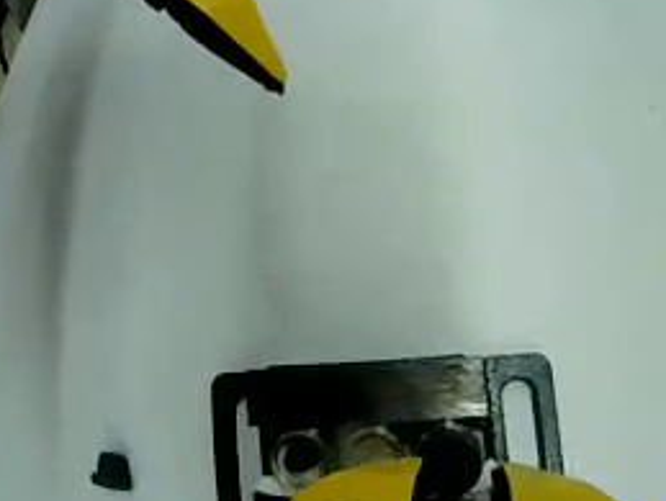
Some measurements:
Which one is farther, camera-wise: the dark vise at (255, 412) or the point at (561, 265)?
point at (561, 265)
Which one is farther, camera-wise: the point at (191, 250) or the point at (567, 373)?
point at (191, 250)
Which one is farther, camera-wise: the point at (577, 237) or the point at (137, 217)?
point at (137, 217)
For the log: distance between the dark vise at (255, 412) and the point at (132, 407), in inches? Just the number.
3.4
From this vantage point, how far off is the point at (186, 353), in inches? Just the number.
9.2
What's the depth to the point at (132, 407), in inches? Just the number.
9.1
